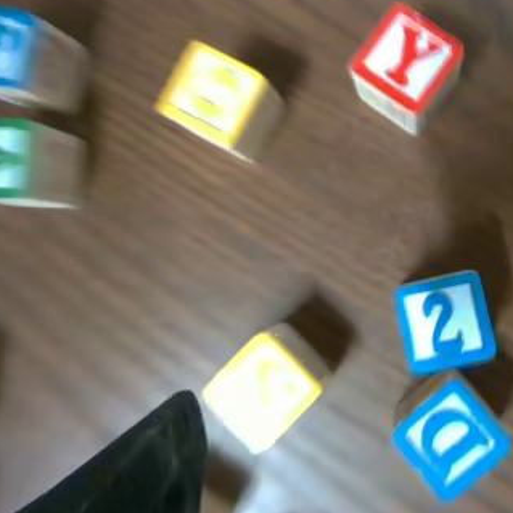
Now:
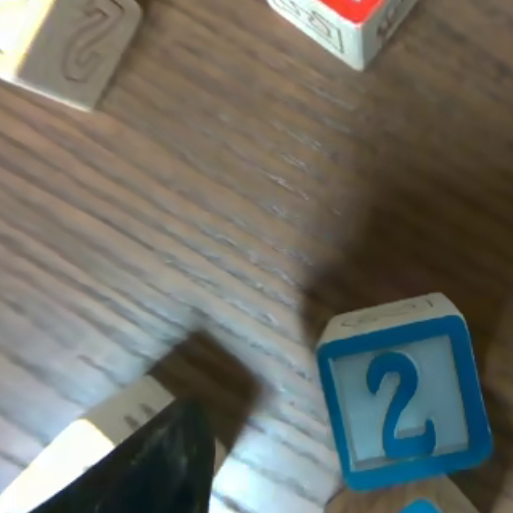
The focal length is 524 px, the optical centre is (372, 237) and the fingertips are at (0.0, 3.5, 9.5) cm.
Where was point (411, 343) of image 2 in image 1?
[448, 288]
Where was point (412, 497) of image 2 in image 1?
[450, 378]
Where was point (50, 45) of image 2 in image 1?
[246, 127]
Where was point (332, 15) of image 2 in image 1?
[399, 106]
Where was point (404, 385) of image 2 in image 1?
[444, 312]
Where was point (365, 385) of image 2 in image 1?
[422, 312]
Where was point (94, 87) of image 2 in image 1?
[255, 149]
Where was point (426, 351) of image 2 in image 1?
[457, 292]
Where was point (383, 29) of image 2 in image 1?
[429, 112]
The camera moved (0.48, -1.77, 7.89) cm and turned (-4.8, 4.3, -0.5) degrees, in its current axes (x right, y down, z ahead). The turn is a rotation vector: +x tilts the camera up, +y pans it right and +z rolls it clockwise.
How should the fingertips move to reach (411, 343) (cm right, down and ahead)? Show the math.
In image 1: (448, 288)
Lens distortion: small
With the camera's turn undone = (448, 288) rotated by (4.8, -4.3, 0.5) degrees = (408, 244)
Parallax in y = 244 - 343 = -99 px
Pixels from centre = 244 - 237 = 7 px
Depth = (focal length × move down - pixels from centre × move ahead) / parallax = (524 × (-1.77) - 7 × 7.89) / (-99) = (-927.48 - 55.23) / (-99) = -982.71 / (-99) = 9.9 cm
Right of the camera = (x - centre x) × depth / focal length = (411 - 372) × 9.9 / 524 = 0.7 cm
Down from the camera = (y - centre y) × depth / focal length = (343 - 237) × 9.9 / 524 = 2.0 cm
From the fingertips = (right, down, depth) - fingertips = (0.7, 2.0, 9.9) - (0.0, 3.5, 9.5) = (0.7, -1.5, 0.4) cm
Would the fingertips close on that exact spot? maybe
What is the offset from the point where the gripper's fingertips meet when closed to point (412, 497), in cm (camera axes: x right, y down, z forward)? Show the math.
In image 1: (450, 378)
Lens distortion: small
With the camera's turn undone = (450, 378) rotated by (4.8, -4.3, 0.5) degrees = (408, 331)
Parallax in y = 331 - 497 = -166 px
Pixels from centre = 331 - 237 = 94 px
Depth = (focal length × move down - pixels from centre × move ahead) / parallax = (524 × (-1.77) - 94 × 7.89) / (-166) = (-927.48 - 741.66) / (-166) = -1669.14 / (-166) = 10.1 cm
Right of the camera = (x - centre x) × depth / focal length = (412 - 372) × 10.1 / 524 = 0.8 cm
Down from the camera = (y - centre y) × depth / focal length = (497 - 237) × 10.1 / 524 = 5.0 cm
From the fingertips = (right, down, depth) - fingertips = (0.8, 5.0, 10.1) - (0.0, 3.5, 9.5) = (0.8, 1.5, 0.6) cm
Would the fingertips close on that exact spot? maybe
